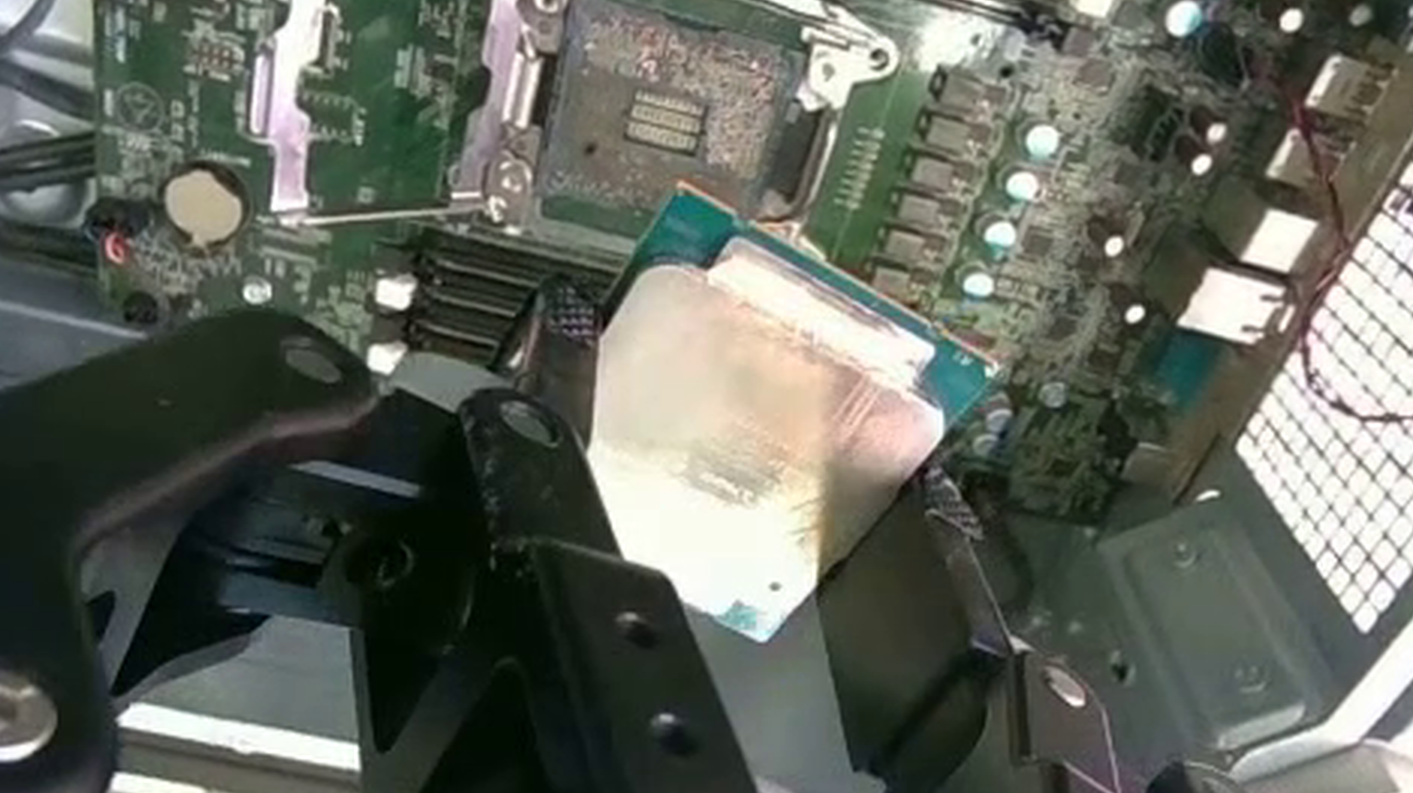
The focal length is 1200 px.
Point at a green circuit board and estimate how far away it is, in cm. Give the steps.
Location: (983, 170)
Edge pixels: (100, 153), (1227, 153)
Span in the image = 1227 - 100 = 1127 px
Physical span ≈ 29.0 cm
Depth = focal length × physical span / span in the image = 1200 × 29.0 / 1127 = 30.9 cm
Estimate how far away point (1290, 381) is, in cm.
29.5
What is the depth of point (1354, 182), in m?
0.284
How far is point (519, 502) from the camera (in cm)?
9.9
